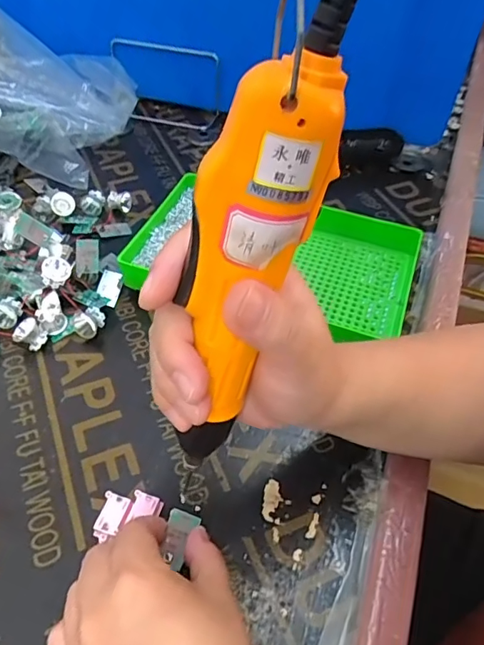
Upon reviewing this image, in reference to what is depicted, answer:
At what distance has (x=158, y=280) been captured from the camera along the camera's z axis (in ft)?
0.668

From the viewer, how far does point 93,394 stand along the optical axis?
39.1 centimetres

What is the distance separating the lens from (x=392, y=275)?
476 millimetres

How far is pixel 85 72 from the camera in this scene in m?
0.633

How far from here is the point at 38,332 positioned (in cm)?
41.1

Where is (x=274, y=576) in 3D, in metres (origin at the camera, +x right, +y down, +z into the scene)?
(0.020, 0.157, 0.311)

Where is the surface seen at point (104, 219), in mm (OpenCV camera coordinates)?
(-149, -112, 544)

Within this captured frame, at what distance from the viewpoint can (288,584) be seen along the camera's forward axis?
1.010ft

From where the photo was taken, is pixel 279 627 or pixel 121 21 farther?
pixel 121 21

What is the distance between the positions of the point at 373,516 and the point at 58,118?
1.698ft

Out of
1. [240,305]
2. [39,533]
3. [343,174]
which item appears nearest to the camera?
[240,305]

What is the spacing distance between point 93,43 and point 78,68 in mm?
89

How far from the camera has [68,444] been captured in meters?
0.364

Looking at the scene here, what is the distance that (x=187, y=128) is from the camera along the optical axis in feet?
2.157

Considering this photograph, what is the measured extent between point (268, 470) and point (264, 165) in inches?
9.75

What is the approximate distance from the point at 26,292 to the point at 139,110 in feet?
1.204

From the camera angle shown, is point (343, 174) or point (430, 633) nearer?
point (430, 633)

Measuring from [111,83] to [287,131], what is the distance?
1.798 ft

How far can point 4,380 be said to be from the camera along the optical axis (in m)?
0.399

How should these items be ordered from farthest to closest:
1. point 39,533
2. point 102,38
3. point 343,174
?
point 102,38, point 343,174, point 39,533

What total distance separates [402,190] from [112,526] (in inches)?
18.73

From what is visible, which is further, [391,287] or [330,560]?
[391,287]

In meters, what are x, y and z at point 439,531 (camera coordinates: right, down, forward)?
(0.201, 0.214, 0.513)
